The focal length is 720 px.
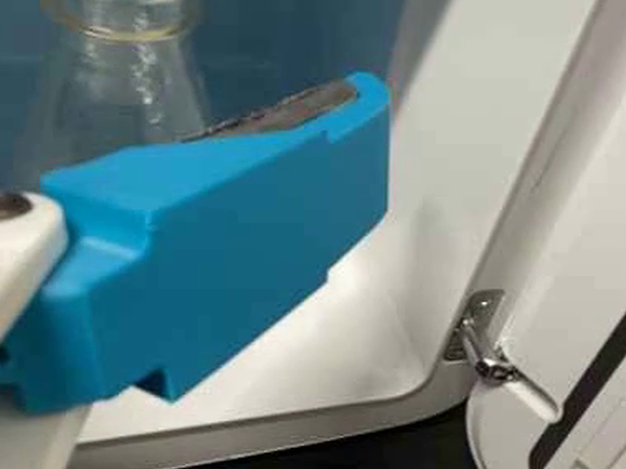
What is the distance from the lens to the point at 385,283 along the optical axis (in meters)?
0.279

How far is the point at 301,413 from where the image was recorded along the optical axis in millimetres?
248

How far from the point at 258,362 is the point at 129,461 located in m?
0.053

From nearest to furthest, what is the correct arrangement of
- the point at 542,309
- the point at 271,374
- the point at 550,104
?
the point at 550,104 → the point at 542,309 → the point at 271,374

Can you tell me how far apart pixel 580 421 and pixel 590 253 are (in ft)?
0.177

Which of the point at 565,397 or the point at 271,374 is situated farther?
the point at 271,374

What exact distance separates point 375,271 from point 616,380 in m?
0.110

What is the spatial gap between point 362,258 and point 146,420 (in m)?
0.106

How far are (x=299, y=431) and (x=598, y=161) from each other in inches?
5.44

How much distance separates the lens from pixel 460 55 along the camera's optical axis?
0.215 meters

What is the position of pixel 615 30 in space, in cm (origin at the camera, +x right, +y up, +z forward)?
(7.1, 4.8, 16.6)

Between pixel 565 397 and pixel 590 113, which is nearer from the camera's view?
pixel 590 113

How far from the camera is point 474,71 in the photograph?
20.9cm

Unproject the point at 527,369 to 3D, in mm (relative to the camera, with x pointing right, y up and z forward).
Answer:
(67, -42, 222)

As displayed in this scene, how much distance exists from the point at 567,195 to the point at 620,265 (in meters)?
0.023

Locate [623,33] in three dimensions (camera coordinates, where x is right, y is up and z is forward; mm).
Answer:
(73, 47, 166)

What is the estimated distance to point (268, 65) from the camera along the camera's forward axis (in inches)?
14.42

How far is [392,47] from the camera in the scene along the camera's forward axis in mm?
258

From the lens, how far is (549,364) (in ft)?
0.703

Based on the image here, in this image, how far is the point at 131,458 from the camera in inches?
9.44

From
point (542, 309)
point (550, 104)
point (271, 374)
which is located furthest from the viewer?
point (271, 374)

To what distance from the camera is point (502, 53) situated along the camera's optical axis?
195 millimetres
